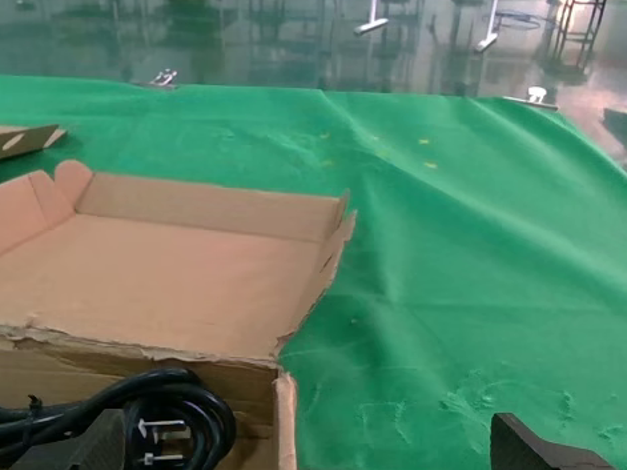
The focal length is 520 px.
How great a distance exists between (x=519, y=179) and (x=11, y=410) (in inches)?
18.24

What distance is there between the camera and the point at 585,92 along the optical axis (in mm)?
2584

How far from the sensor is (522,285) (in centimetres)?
38.8

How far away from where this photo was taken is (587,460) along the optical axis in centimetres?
12.1

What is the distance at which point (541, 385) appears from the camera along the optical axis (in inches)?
12.33

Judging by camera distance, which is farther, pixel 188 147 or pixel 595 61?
pixel 595 61

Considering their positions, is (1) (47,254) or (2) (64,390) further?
(1) (47,254)

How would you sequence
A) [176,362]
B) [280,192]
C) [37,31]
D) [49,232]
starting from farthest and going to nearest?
[37,31], [280,192], [49,232], [176,362]

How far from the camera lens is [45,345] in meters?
0.28

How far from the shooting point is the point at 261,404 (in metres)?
0.28

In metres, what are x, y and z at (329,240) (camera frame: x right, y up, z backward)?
(0.012, -0.004, -0.405)

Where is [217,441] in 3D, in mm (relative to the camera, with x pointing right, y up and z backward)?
(-46, -99, -254)

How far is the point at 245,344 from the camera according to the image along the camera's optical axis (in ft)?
0.99

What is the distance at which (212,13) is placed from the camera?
382.6 centimetres

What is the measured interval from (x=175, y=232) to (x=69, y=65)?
309.7 cm

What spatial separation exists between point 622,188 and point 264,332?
1.283 feet

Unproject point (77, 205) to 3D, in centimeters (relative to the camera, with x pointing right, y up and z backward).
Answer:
(-21.2, 2.6, -45.8)

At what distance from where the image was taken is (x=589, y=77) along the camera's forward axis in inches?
108.23

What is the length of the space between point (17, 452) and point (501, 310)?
11.82 inches

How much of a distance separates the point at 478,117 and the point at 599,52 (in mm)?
2985

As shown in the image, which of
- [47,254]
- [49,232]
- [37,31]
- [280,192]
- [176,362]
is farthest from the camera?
[37,31]

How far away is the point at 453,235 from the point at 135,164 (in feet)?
1.06
